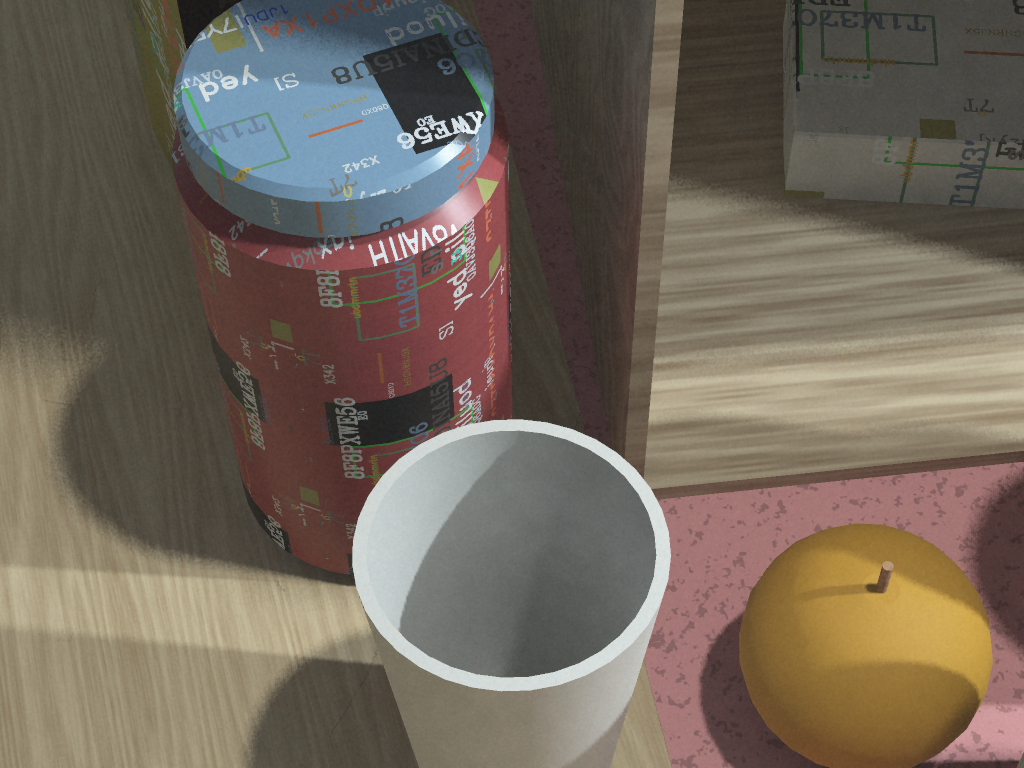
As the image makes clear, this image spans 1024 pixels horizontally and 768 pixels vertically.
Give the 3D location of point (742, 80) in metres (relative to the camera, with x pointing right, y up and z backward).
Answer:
(0.074, 0.097, -0.602)

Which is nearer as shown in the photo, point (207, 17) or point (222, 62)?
point (222, 62)

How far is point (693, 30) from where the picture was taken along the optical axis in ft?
2.02

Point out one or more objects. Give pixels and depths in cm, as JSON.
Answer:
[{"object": "jar", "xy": [345, 245], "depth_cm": 39.3}]

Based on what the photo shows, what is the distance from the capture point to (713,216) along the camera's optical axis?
1.861 feet

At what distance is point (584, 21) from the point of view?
1.599ft

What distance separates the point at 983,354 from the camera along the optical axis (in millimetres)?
535

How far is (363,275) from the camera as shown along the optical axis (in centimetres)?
39.6

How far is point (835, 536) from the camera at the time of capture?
44.7cm

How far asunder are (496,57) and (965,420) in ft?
0.66

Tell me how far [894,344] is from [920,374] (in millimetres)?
12

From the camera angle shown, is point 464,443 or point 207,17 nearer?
point 464,443

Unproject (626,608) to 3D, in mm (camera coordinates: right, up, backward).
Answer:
(26, -50, -419)

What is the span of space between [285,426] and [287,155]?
0.08 meters

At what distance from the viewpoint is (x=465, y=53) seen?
0.40 m

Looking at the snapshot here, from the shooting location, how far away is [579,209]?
544 mm

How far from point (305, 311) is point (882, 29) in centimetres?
25.0

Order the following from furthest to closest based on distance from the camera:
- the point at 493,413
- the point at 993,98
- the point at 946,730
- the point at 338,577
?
the point at 993,98 → the point at 338,577 → the point at 493,413 → the point at 946,730
